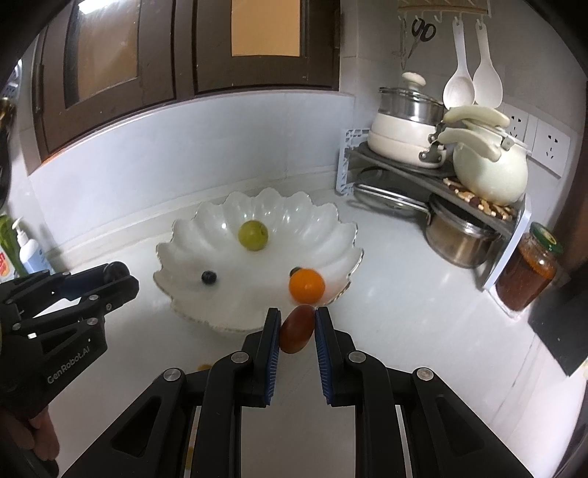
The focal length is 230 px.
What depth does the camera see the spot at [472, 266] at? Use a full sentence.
Relative to the camera, the spot at [472, 266] sits at a depth of 337 mm.

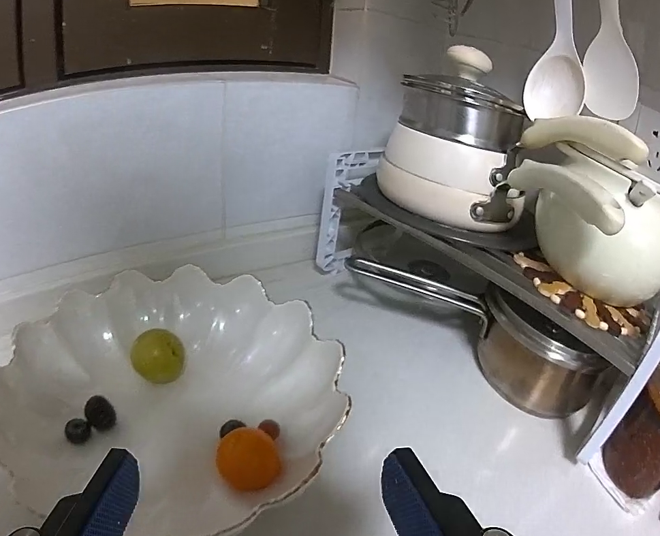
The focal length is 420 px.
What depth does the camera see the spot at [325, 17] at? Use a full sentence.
Relative to the camera, the spot at [325, 17] sits at a depth of 518 mm.

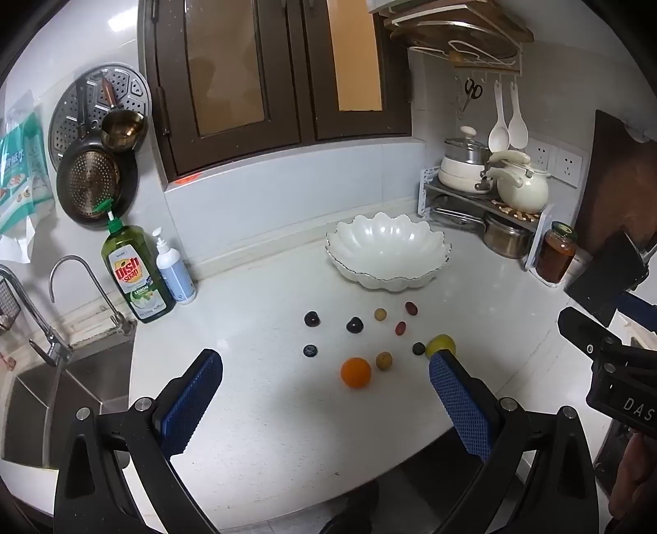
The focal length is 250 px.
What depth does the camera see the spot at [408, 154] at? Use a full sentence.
Relative to the camera, the spot at [408, 154] sits at a depth of 694 mm.

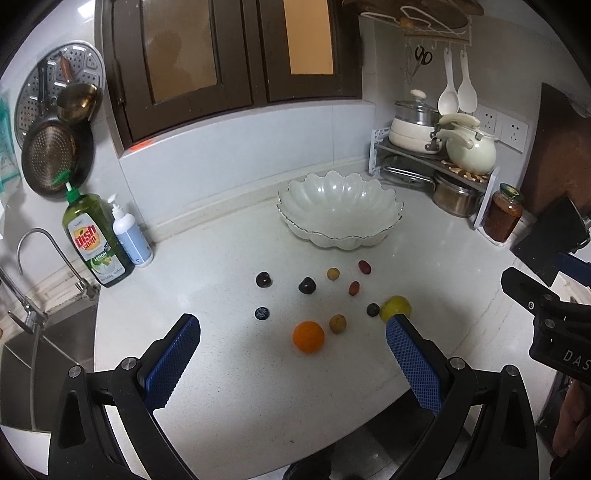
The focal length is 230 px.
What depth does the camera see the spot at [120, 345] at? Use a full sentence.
Relative to the camera, the spot at [120, 345] sits at a depth of 309 mm.

